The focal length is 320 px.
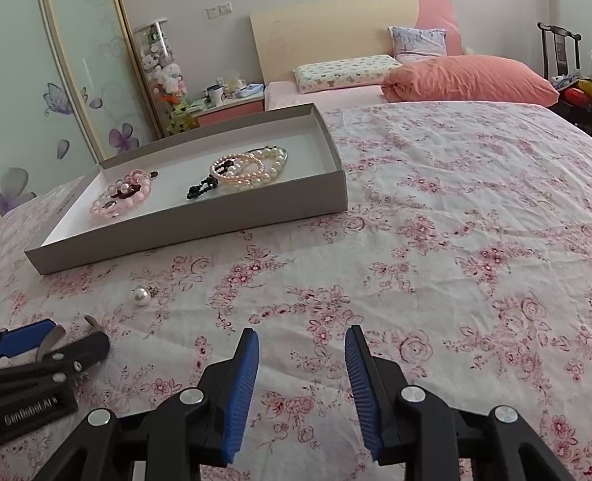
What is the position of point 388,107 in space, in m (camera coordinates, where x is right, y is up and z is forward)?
(0.137, 0.199, 0.426)

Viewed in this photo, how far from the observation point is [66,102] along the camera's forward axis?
3.855 ft

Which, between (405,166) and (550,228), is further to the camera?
(405,166)

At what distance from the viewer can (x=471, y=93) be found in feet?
3.119

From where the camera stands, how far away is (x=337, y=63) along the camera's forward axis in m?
1.809

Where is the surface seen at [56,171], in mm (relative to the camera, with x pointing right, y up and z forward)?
(-1105, 333, 1122)

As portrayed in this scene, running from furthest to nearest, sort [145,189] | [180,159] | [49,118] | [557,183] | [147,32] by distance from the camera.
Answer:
[147,32] > [49,118] > [180,159] > [145,189] > [557,183]

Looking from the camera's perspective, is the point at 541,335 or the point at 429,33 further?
the point at 429,33

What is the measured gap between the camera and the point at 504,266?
16.8 cm

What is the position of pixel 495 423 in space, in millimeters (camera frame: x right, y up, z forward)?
(50, -45, 57)

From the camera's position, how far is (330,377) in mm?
140

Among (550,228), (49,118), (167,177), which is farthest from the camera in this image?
(49,118)

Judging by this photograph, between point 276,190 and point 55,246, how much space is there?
21.7cm

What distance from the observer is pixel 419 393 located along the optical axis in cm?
7.2

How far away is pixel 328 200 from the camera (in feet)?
0.753

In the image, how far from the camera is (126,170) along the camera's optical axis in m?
0.402

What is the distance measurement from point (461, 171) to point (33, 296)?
0.439 meters

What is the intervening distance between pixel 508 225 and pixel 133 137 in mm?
2170

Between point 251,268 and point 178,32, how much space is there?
234.2cm

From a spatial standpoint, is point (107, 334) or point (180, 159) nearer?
point (107, 334)

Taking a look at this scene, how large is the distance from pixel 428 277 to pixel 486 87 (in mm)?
1163

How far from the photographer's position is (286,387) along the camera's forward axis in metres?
0.140

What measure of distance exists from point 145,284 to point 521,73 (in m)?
1.441
